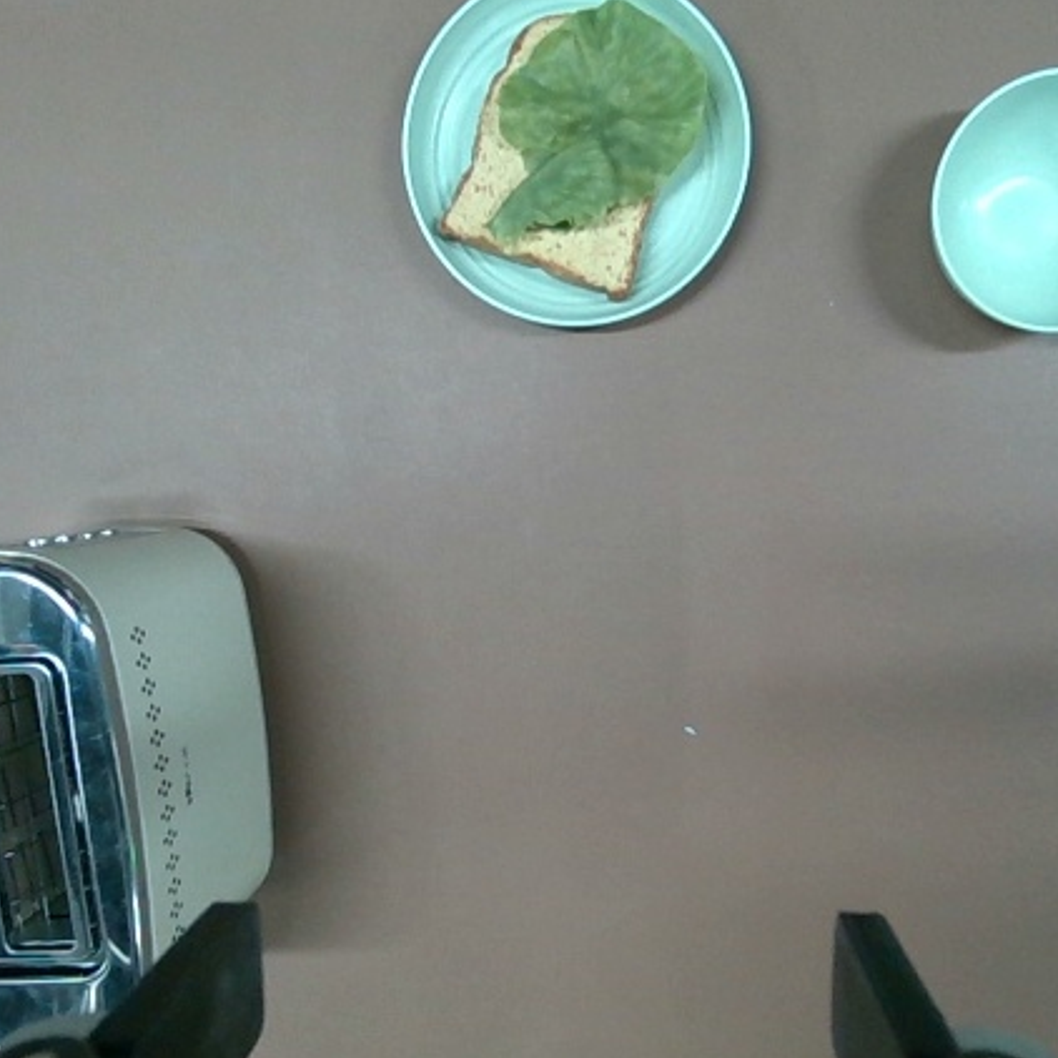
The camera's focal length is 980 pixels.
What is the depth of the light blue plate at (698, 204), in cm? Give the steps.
Actual size ≈ 19.8 cm
Edges: (404, 156), (750, 156)
Size in pixels = 750 − 404 = 346 px
Depth = focal length × actual size ÷ size in pixels = 980 × 19.8 ÷ 346 = 56.1 cm
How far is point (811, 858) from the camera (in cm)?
62.3
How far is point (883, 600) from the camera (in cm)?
59.7
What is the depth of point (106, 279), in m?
0.595
